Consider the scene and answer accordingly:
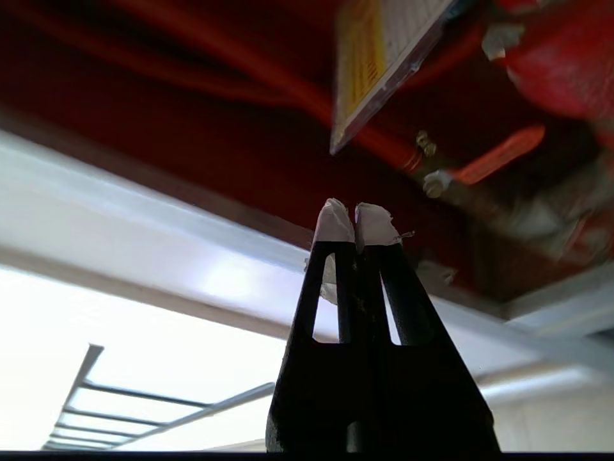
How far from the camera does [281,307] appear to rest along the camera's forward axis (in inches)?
38.80

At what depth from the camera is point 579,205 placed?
35.4cm

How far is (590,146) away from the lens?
33.8cm

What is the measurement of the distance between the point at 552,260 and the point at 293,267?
0.253 metres

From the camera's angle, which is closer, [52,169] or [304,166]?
[52,169]

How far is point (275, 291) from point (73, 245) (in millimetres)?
407

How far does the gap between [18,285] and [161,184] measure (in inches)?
31.48

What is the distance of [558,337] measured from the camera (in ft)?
1.349

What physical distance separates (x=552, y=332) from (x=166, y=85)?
0.426 m

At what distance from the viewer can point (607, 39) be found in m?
0.196

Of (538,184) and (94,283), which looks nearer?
(538,184)

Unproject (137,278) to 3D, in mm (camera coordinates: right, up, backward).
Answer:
(-361, -104, -893)

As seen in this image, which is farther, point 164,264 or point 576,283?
point 164,264

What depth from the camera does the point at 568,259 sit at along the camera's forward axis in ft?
1.208

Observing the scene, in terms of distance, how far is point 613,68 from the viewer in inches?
8.05

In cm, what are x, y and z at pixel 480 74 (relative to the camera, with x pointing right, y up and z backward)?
(14.1, 12.6, -33.0)

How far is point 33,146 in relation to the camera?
236 mm

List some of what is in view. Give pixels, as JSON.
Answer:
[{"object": "inspection card", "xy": [383, 58]}]
